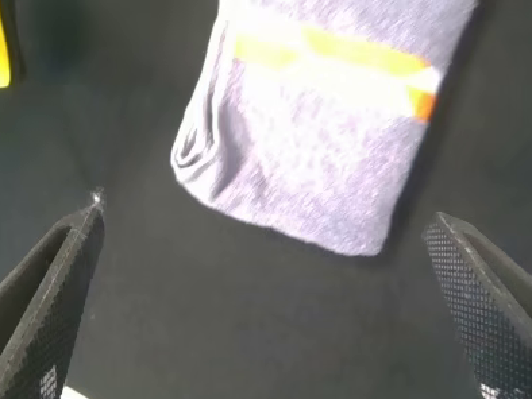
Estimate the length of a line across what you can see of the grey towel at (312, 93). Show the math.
True size ≈ 15.4 cm
Endpoints: (207, 58), (423, 131)
Size in the image = √((423 − 207)² + (131 − 58)²) = 228 px
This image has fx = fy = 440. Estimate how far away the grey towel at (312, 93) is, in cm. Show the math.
Depth = focal length × true size ÷ size in the image = 440 × 15.4 ÷ 228 = 29.7 cm
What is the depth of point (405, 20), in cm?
26.6
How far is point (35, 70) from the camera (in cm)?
40.9
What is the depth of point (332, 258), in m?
0.348
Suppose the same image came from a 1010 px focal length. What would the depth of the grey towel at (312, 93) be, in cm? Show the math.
Depth = focal length × true size ÷ size in the image = 1010 × 15.4 ÷ 228 = 68.2 cm
